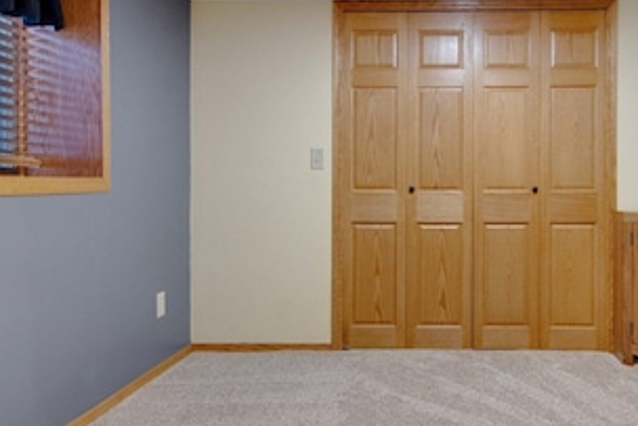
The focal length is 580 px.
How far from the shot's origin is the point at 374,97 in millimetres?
3606

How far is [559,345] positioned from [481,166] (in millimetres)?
1200

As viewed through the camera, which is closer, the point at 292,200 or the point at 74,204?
the point at 74,204

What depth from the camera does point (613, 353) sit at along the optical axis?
3.33 m

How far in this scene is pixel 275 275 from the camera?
12.4 ft

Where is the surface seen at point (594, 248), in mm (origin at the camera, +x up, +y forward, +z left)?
(-222, 3403, -1713)

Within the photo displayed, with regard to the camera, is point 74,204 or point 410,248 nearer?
point 74,204

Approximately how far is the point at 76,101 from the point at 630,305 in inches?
121

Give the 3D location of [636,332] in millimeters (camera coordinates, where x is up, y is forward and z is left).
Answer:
(-682, 3119, -1813)

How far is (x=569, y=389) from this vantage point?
2823mm

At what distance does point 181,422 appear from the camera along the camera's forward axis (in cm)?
273

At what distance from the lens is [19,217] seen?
2.36m

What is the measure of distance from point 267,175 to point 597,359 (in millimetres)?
2277

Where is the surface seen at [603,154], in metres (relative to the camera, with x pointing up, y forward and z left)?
(0.36, 3.37, -1.77)

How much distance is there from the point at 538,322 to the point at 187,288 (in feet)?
7.17

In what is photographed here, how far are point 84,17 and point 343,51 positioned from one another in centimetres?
146

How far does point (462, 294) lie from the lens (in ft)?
11.7

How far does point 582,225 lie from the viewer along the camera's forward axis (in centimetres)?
341

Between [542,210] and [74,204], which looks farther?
[542,210]

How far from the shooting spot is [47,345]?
8.23ft

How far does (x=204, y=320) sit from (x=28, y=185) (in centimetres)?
170
